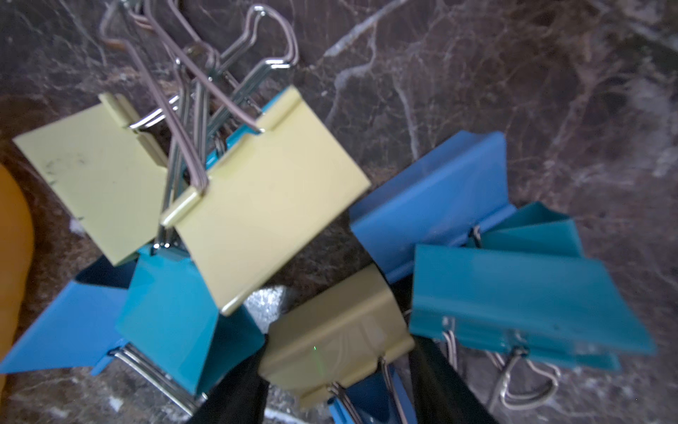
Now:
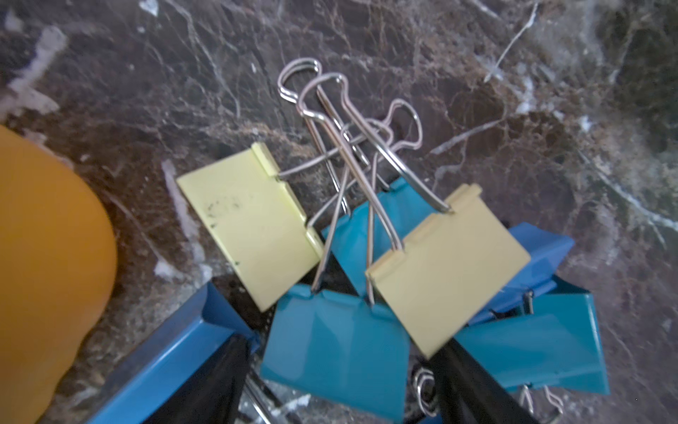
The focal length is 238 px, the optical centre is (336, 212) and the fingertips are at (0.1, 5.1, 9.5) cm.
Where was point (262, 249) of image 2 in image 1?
[108, 203]
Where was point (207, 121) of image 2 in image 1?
[80, 76]
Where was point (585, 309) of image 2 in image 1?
[567, 244]
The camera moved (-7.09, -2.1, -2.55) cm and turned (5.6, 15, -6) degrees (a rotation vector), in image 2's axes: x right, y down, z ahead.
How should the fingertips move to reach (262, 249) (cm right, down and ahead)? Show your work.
Match in image 1: (108, 203)
Lens distortion: small
With the camera's turn undone = (108, 203) rotated by (-5.6, -15, 6) degrees = (-52, 190)
Parallax in x = -52 - 262 = -314 px
Pixels from centre = -52 - 336 = -388 px
Depth = (focal length * move right - pixels from centre * move ahead) / parallax = (238 * (-7.09) - (-388) * (-2.55)) / (-314) = (-1687.42 - 989.4) / (-314) = -2676.82 / (-314) = 8.5 cm
Right of the camera = (x - centre x) * depth / focal length = (262 - 336) * 8.5 / 238 = -2.6 cm
Down from the camera = (y - centre y) * depth / focal length = (249 - 212) * 8.5 / 238 = 1.3 cm
Offset = (right, down, depth) - fingertips = (-2.6, 1.3, 8.5) - (0.1, 5.1, 9.5) = (-2.7, -3.8, -1.0) cm
Between the fingers? no
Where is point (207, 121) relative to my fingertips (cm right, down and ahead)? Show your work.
Match in image 1: (80, 76)
Lens distortion: small
With the camera's turn undone = (80, 76) rotated by (-5.6, -15, 6) degrees = (-58, 20)
Parallax in x = -58 - 207 = -265 px
Pixels from centre = -58 - 336 = -394 px
Depth = (focal length * move right - pixels from centre * move ahead) / parallax = (238 * (-7.09) - (-394) * (-2.55)) / (-265) = (-1687.42 - 1004.7) / (-265) = -2692.12 / (-265) = 10.2 cm
Right of the camera ≈ -5.5 cm
Down from the camera ≈ -3.7 cm
Offset = (right, down, depth) - fingertips = (-5.5, -3.7, 10.2) - (0.1, 5.1, 9.5) = (-5.6, -8.8, 0.7) cm
Between the fingers? no
